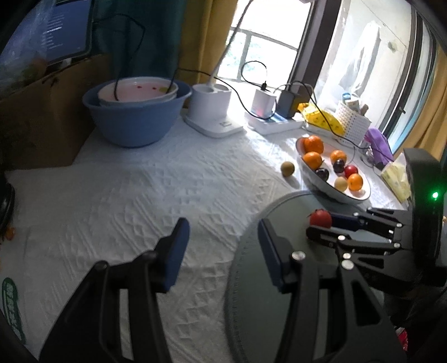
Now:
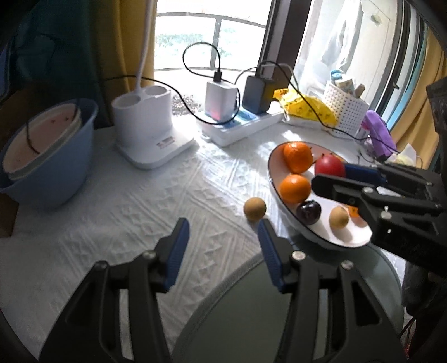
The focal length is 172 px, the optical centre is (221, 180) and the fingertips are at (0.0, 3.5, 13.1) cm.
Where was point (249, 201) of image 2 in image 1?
[284, 162]
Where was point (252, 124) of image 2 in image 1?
[283, 124]
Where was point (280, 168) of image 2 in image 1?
[302, 151]
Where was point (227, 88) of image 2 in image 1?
[269, 95]
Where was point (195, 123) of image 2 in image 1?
[244, 117]
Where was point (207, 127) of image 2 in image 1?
[253, 119]
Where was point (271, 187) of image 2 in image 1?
[297, 157]
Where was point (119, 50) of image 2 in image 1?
[201, 51]
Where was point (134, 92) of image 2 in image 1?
[207, 85]
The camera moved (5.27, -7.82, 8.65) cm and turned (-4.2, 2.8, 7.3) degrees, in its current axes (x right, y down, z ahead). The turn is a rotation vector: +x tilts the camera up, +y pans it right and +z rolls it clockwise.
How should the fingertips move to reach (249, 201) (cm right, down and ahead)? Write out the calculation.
Same point in image 1: (284, 162)
Lens distortion: small
Without the rotation = (284, 162) rotated by (4.2, -2.8, -7.3) degrees = (272, 142)
Shift in y = 142 - 201 = -59 px
Pixels from centre = 142 - 180 = -38 px
Depth = (focal length · move down - pixels from centre · move ahead) / shift = (172 · (-7.82) - (-38) · 8.65) / (-59) = (-1345.04 - (-328.7)) / (-59) = -1016.34 / (-59) = 17.2 cm
Right of the camera = (x - centre x) · depth / focal length = (249 - 221) · 17.2 / 172 = 2.8 cm
Down from the camera = (y - centre y) · depth / focal length = (201 - 180) · 17.2 / 172 = 2.1 cm
From the fingertips = (right, down, depth) - fingertips = (2.8, 2.1, 17.2) - (0.0, 3.5, 13.1) = (2.8, -1.4, 4.1) cm
Would closing now pinch that exact spot? no
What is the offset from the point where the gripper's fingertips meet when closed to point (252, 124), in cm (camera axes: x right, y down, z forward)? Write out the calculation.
Same point in image 1: (283, 124)
Lens distortion: too large to triangulate
Depth ≈ 26.7 cm
Right of the camera ≈ 5.0 cm
Down from the camera ≈ -9.1 cm
From the fingertips = (right, down, depth) - fingertips = (5.0, -9.1, 26.7) - (0.0, 3.5, 13.1) = (5.0, -12.6, 13.6) cm
Would closing now pinch that exact spot? no
